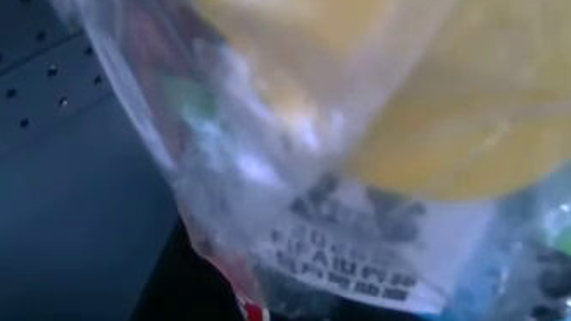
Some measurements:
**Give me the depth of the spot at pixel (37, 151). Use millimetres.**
326 mm

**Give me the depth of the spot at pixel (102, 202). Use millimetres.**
325 mm

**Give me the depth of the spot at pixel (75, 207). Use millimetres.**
319 mm

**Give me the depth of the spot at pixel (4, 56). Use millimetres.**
283 mm

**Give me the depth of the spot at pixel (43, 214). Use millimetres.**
314 mm

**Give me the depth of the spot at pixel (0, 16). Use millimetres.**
268 mm

